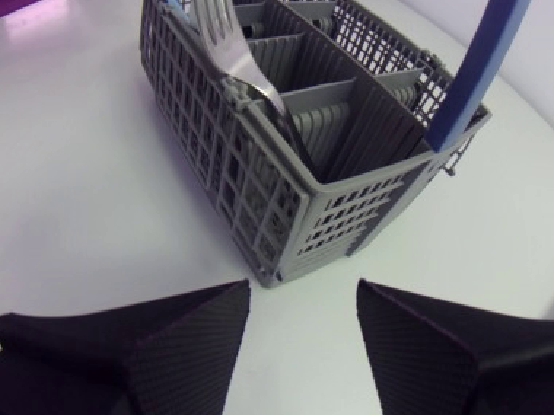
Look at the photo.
- What distance is the basket at (220,147) from the camera at?
- 159mm
- 81mm: is the fork at (220,29) farther than that from the camera? True or false?
- true
- Which is closer: the surface at (231,130), the surface at (521,313)?
- the surface at (231,130)
- Need the farther of the surface at (512,280) and the surface at (66,229) from the camera.
- the surface at (512,280)
- Tell me the distance from the viewpoint to the surface at (206,95).
- 152mm
